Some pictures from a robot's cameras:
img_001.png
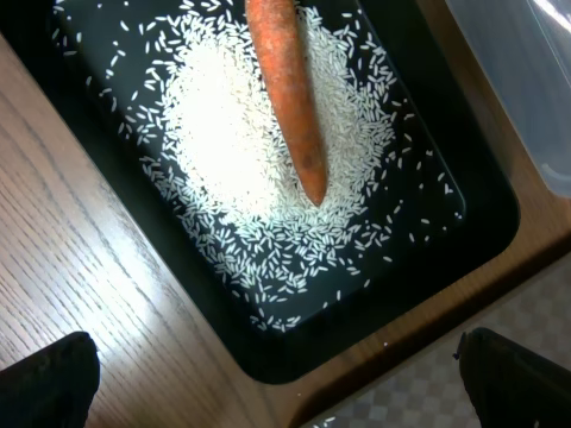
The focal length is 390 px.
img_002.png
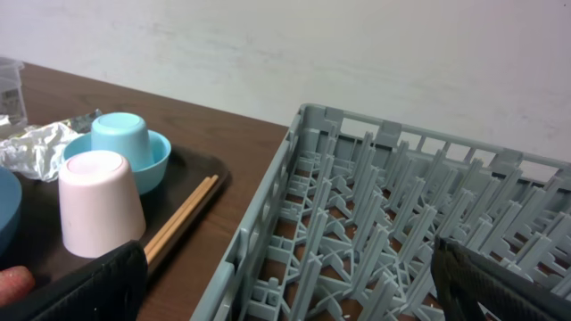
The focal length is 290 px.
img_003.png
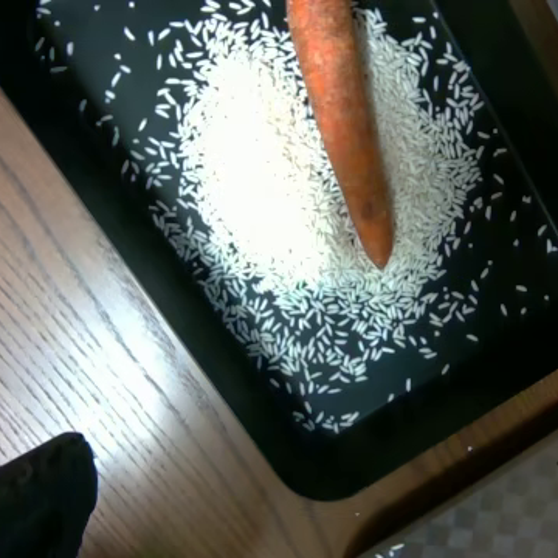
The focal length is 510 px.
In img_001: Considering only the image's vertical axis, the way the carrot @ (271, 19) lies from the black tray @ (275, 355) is up.
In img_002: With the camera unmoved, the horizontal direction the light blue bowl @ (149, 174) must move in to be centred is right.
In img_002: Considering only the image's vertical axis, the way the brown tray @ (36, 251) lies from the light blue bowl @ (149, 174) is down.
